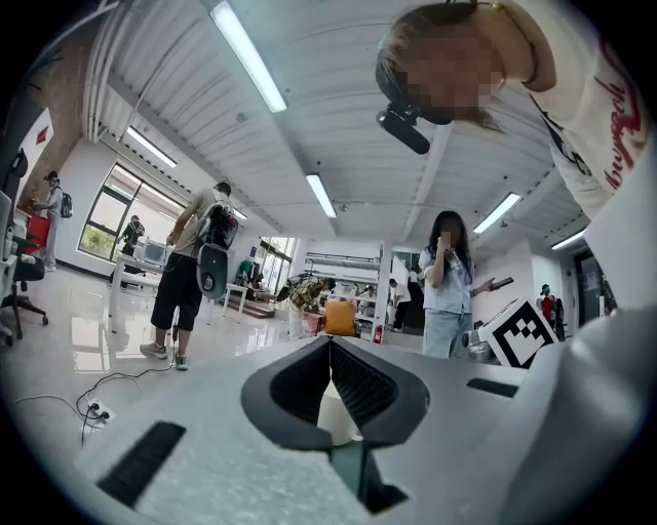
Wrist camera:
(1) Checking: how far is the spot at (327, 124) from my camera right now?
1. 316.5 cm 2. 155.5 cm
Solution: 2
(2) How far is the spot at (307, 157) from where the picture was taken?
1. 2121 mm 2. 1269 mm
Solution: 1
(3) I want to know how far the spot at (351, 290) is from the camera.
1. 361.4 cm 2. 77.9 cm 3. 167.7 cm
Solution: 1
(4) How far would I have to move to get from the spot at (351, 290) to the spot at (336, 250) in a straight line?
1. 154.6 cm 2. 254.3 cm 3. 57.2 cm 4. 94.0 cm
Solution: 1
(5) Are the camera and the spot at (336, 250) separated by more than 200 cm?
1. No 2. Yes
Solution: 2
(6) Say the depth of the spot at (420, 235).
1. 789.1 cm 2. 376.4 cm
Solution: 2
